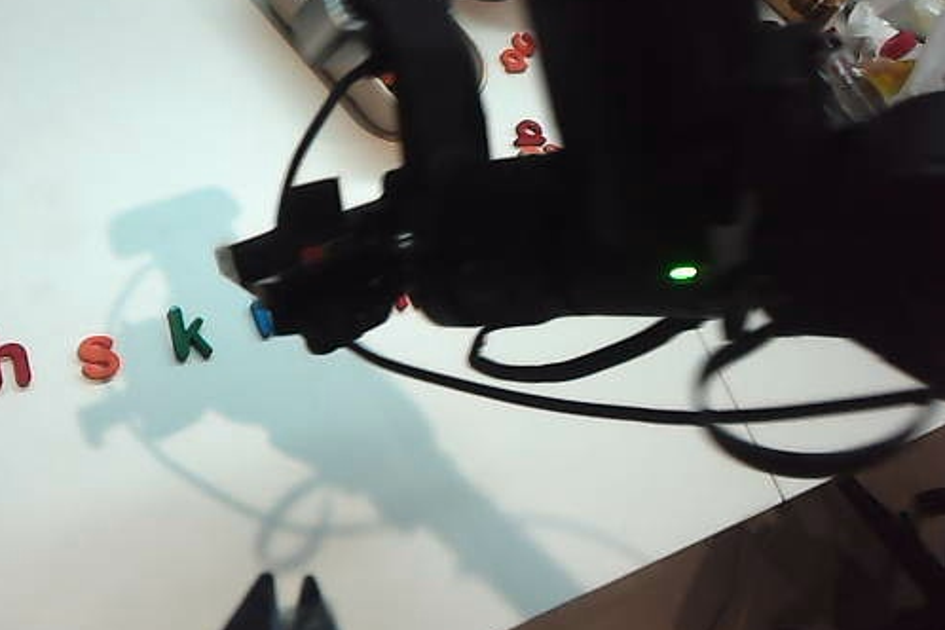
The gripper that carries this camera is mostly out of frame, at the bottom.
How far is it, along the gripper's heading, from the fingertips to the red letter near <14, 350>? Use inches. Reply in plain English.
=> Looks like 11.9 inches.
What lateral offset separates the red letter near <14, 350> from the gripper's fingertips? Use inches. Reply in plain English.
=> 7.0 inches left, roughly.
